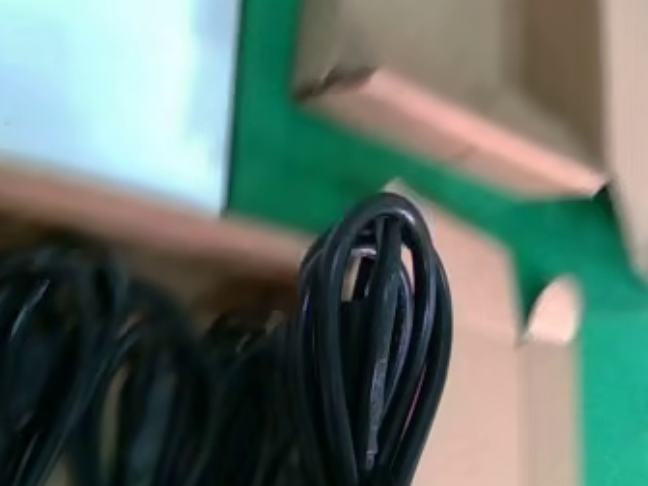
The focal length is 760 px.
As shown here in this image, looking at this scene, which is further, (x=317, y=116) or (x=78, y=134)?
(x=317, y=116)

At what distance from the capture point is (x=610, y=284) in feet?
1.593

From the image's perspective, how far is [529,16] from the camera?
472mm

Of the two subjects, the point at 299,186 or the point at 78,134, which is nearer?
the point at 78,134

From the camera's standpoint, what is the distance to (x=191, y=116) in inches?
12.89

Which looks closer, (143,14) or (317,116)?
(143,14)

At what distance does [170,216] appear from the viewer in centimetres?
25.7

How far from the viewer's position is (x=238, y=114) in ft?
1.106

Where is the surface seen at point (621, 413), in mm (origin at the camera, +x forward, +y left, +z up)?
(470, -184, -105)

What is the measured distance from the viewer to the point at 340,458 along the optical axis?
14.7 cm

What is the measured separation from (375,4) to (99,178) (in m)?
0.180

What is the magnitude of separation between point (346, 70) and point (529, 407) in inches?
8.34

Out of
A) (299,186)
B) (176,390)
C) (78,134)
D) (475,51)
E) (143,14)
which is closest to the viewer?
(176,390)

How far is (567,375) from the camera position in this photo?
44.0 cm

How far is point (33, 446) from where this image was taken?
9.62 inches

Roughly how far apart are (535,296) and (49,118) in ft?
0.927

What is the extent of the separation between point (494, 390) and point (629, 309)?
0.161 meters

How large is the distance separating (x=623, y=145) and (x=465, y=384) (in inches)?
6.96

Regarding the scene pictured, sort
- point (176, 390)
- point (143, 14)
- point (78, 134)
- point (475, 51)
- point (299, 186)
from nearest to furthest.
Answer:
1. point (176, 390)
2. point (78, 134)
3. point (143, 14)
4. point (299, 186)
5. point (475, 51)

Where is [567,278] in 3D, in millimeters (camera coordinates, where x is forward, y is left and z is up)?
(459, -147, -21)

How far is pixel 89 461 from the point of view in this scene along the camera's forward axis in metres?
0.255

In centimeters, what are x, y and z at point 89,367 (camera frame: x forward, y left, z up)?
(25.5, 7.9, -4.2)

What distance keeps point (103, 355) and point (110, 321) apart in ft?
0.040
